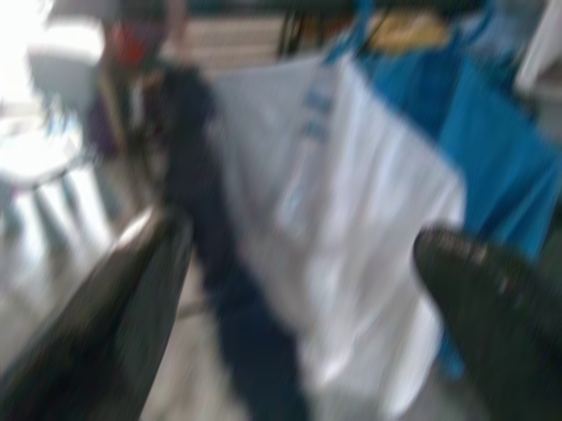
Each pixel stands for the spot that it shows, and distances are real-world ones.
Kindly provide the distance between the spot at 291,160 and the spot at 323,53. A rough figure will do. 13 cm.
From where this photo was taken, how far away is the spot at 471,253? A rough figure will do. 8 cm.
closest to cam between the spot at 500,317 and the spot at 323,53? The spot at 500,317.
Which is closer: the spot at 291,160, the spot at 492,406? The spot at 492,406.
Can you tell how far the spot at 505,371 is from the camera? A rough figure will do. 7 cm.
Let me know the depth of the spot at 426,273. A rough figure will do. 10 cm.
